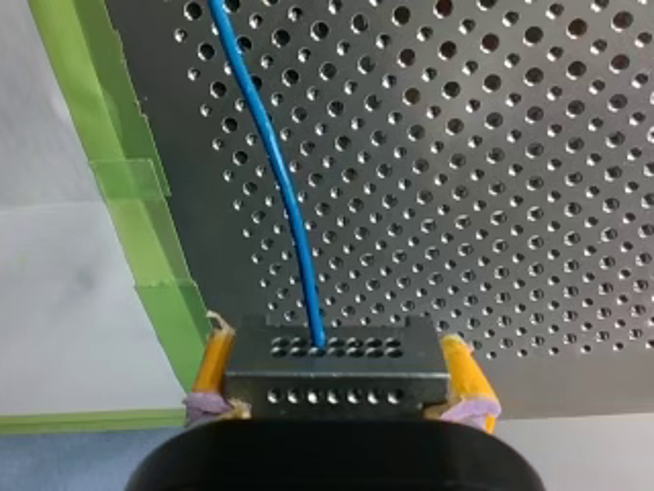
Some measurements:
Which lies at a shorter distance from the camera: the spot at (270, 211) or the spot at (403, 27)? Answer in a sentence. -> That would be the spot at (403, 27).
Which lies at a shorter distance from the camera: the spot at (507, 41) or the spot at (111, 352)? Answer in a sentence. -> That would be the spot at (507, 41).
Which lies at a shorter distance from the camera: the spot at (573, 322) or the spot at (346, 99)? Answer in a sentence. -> That would be the spot at (346, 99).
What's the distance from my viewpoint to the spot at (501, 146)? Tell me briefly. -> Somewhere near 12.9 in.
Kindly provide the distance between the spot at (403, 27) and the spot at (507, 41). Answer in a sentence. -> I get 2.0 in.
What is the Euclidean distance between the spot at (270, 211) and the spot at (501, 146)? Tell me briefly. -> Around 5.4 in, point to point.
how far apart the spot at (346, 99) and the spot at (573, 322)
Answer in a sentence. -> I get 8.1 in.
